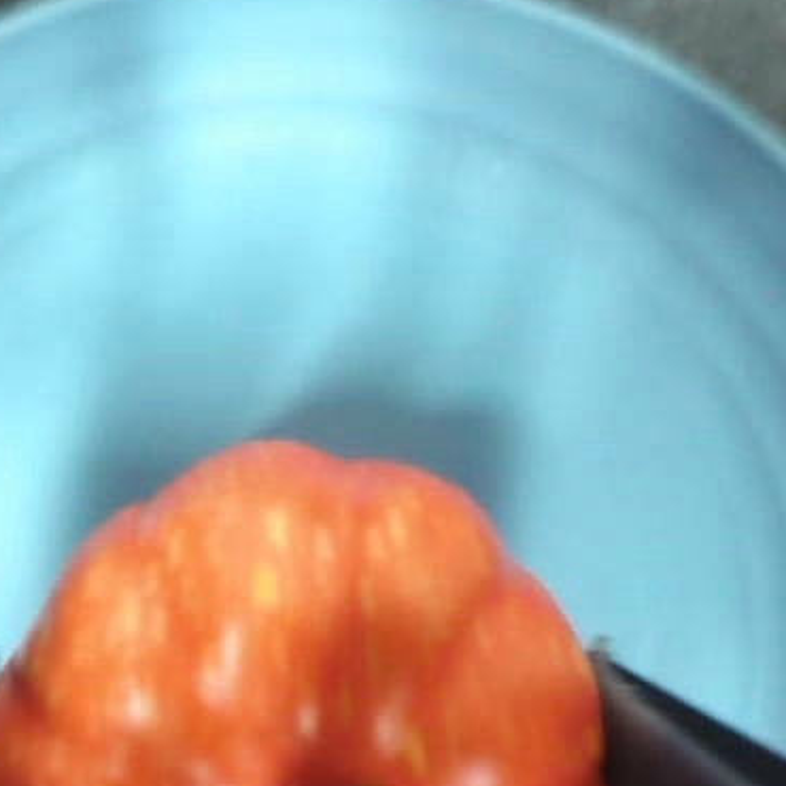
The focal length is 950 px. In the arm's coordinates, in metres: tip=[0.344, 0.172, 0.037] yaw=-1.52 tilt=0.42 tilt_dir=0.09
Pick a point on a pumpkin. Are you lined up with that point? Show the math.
Pumpkin: pixel (298, 719)
Going straight down, the gripper lands at: (292, 676)
Gap right in the image ≈ 0.001 m
Gap up in the image ≈ 0.000 m
Image right, in the arm's axes = (cos(yaw), sin(yaw)) = (cos(-1.52), sin(-1.52)) = (0.051, -0.999)
Image up, in the arm's axes = (-sin(yaw), cos(yaw)) = (0.999, 0.051)
Move = gap right × image right + gap up × image up = 0.001 × (0.051, -0.999) + 0.000 × (0.999, 0.051) = (0.000, -0.001) m
New position = tip + move = (0.344, 0.172) + (0.000, -0.001) = (0.344, 0.171) m
Length of the move = √(0.000² + (-0.001)²) = 0.001 m
Lined up (within 0.02 m)? 0.001 < 0.02, so yes
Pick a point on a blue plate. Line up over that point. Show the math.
Blue plate: pixel (236, 264)
Going straight down, the gripper lands at: (292, 676)
Gap right in the image ≈ -0.011 m
Gap up in the image ≈ 0.065 m
Image right, in the arm's axes = (cos(yaw), sin(yaw)) = (cos(-1.52), sin(-1.52)) = (0.051, -0.999)
Image up, in the arm's axes = (-sin(yaw), cos(yaw)) = (0.999, 0.051)
Move = gap right × image right + gap up × image up = -0.011 × (0.051, -0.999) + 0.065 × (0.999, 0.051) = (0.064, 0.014) m
New position = tip + move = (0.344, 0.172) + (0.064, 0.014) = (0.408, 0.186) m
Length of the move = √(0.064² + 0.014²) = 0.066 m
Lined up to begin with (within 0.02 m)? 0.066 ≥ 0.02, so no
